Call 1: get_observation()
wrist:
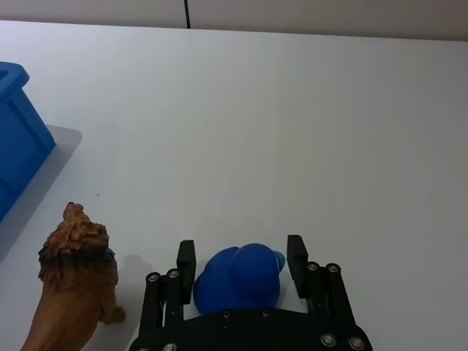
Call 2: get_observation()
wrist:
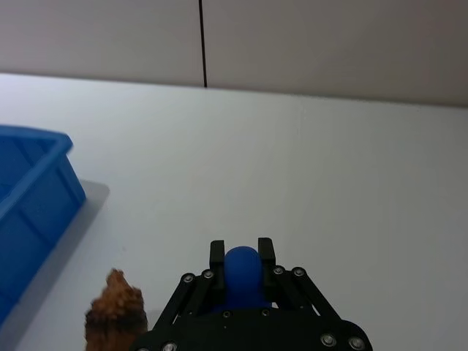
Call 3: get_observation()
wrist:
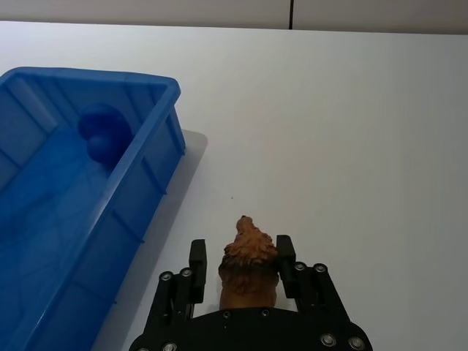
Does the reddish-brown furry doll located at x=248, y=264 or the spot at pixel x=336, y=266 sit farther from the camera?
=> The spot at pixel x=336, y=266
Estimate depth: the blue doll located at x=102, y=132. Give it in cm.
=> 26.1 cm
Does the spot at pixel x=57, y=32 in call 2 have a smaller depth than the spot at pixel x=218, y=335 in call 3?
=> Nope
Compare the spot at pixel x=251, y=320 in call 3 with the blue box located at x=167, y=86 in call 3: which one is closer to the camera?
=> The spot at pixel x=251, y=320 in call 3
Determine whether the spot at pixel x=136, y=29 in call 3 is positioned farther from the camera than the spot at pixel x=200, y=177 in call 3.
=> Yep
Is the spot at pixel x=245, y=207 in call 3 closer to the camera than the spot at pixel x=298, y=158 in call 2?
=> Yep
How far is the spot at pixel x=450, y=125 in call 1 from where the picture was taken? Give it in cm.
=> 27.4 cm
